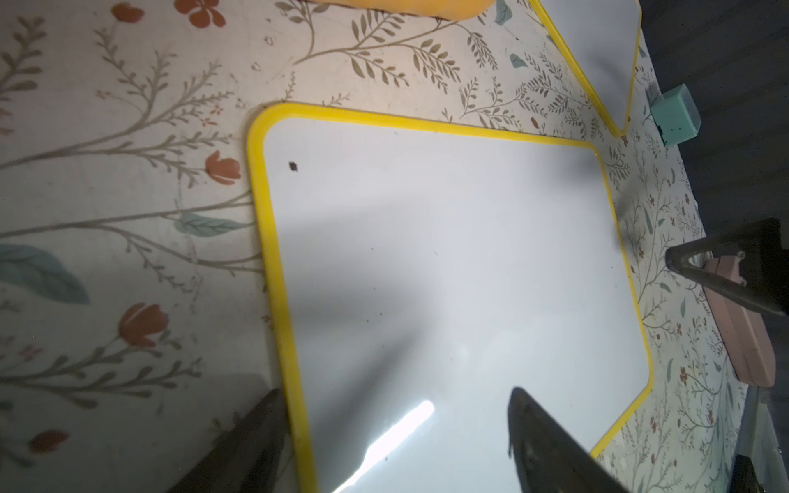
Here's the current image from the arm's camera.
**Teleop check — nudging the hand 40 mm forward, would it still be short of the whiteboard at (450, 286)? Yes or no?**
yes

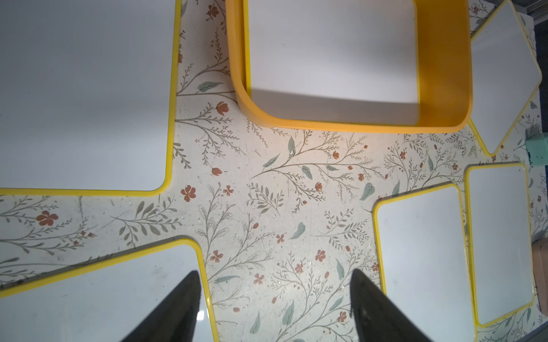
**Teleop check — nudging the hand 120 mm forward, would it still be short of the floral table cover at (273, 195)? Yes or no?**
yes

